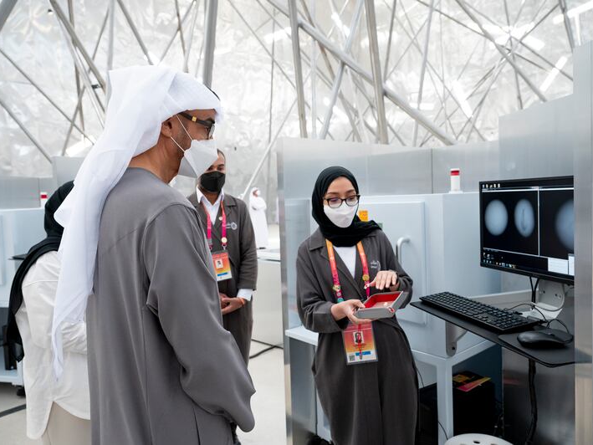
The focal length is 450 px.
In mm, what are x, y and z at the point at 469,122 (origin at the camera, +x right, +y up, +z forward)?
(5303, 3061, 13626)

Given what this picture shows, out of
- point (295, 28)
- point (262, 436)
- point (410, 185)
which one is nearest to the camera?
point (262, 436)

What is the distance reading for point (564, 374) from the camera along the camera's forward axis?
2.44 m

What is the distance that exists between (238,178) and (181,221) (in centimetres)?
1431

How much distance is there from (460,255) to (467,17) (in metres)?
13.3

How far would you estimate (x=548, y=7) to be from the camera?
468 inches

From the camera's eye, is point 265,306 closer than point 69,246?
No

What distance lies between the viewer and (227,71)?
1402cm

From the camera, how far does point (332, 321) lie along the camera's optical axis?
2.03 meters

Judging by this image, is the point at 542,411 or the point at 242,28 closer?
the point at 542,411

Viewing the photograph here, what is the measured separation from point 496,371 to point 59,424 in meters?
2.81

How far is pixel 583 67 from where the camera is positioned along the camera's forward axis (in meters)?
1.35

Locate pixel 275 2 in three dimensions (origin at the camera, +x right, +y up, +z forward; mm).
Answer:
(-300, 3150, 6391)

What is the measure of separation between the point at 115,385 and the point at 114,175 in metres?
0.57

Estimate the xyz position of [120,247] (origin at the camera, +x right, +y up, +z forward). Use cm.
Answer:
(-48, -7, 120)

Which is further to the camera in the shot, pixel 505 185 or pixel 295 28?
pixel 295 28

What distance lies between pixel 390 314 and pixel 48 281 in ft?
4.63

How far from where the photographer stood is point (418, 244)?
258 centimetres

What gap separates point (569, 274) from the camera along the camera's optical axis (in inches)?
76.2

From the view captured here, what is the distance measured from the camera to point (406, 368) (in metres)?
2.11

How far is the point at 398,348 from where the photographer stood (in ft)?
6.98

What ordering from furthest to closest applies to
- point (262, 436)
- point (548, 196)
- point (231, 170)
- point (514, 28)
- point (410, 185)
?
point (231, 170), point (514, 28), point (410, 185), point (262, 436), point (548, 196)

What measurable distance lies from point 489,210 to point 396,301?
922mm
